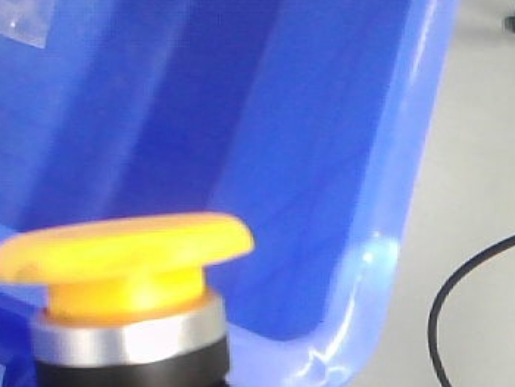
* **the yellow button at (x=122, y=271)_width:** 0.6 inches
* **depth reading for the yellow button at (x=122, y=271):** 3.6 inches
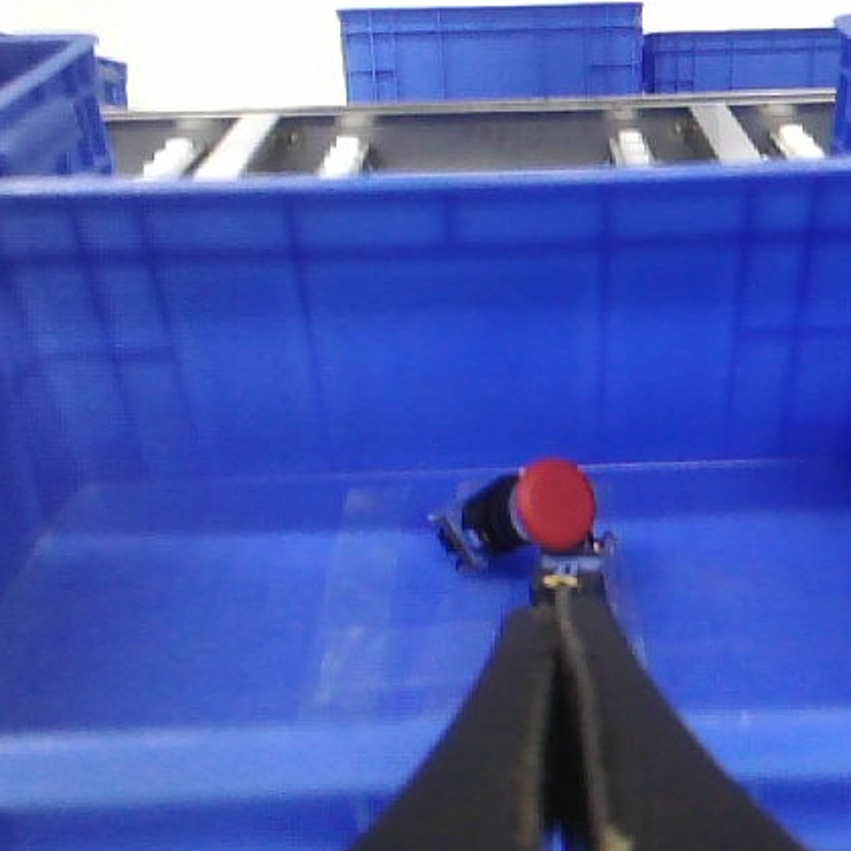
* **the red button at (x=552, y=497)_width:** 1.3 inches
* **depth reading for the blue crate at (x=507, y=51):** 54.6 inches
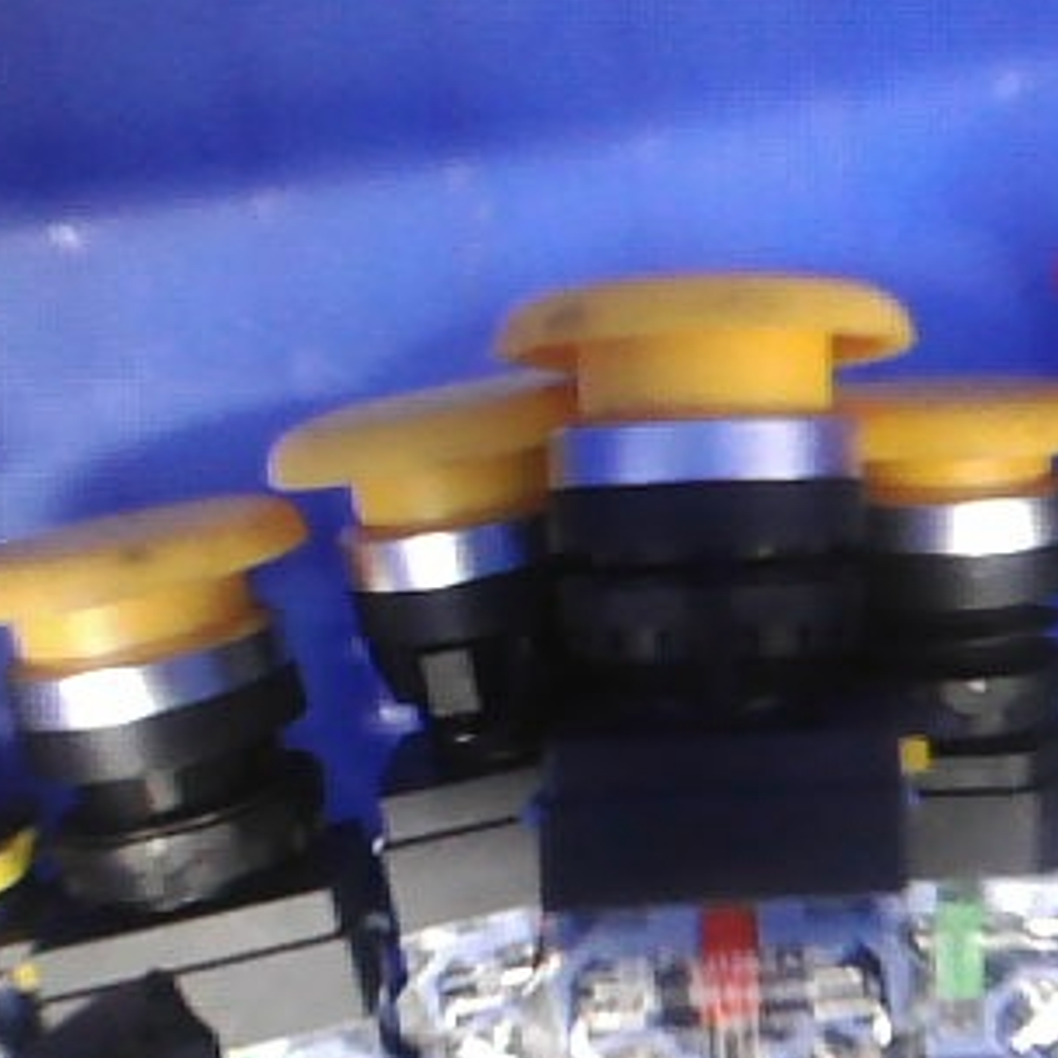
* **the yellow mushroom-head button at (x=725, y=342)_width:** 0.5 inches
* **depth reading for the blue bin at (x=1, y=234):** 7.7 inches
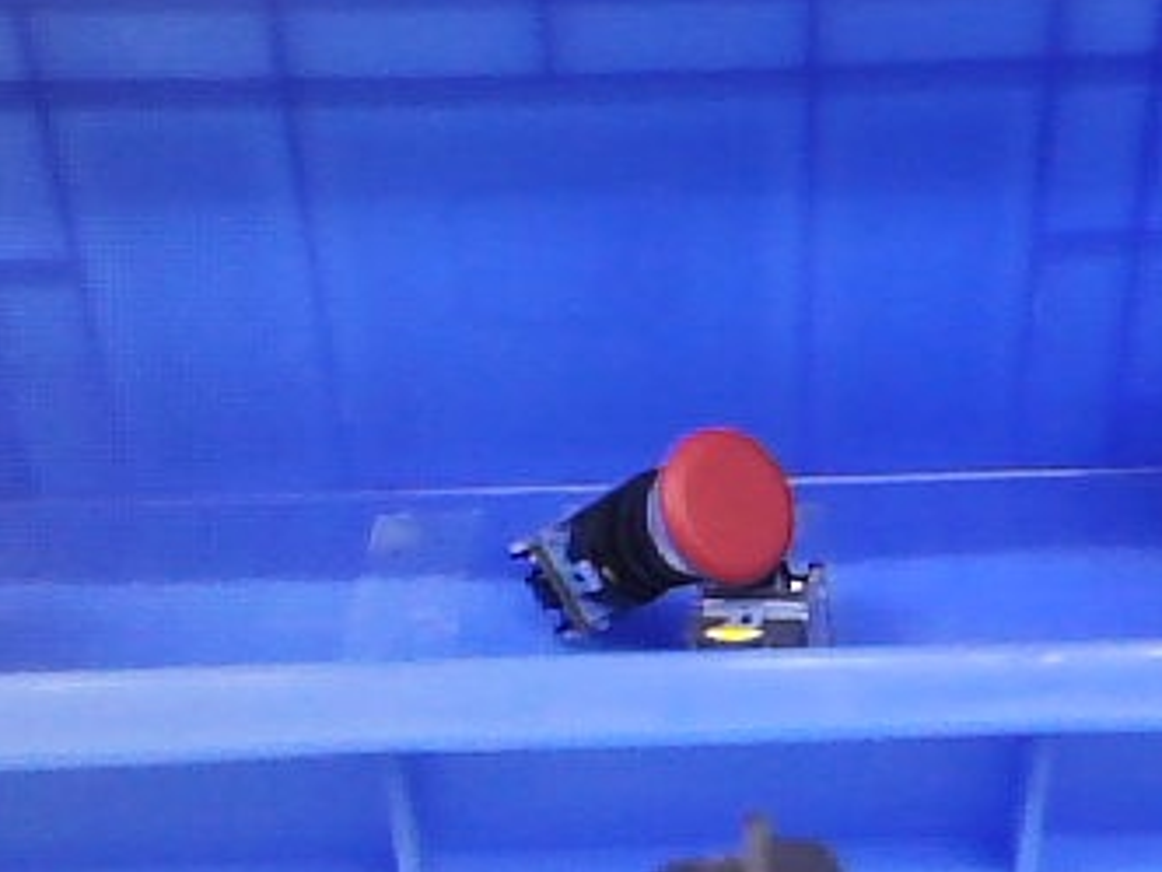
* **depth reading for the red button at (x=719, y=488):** 16.0 inches
